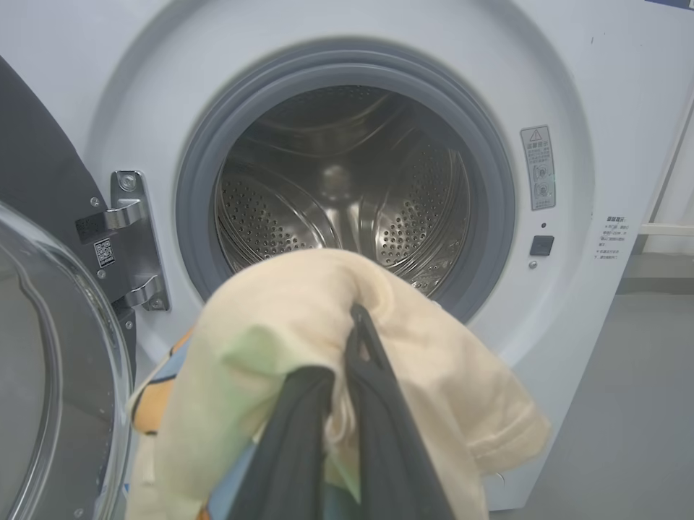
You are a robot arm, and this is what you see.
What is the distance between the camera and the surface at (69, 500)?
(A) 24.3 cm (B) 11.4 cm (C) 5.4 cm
A
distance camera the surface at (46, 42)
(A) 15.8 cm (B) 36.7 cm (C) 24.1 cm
C
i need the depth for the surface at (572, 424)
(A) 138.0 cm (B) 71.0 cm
B
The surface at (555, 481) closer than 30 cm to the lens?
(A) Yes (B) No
B
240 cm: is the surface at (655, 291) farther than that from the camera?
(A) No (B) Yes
A
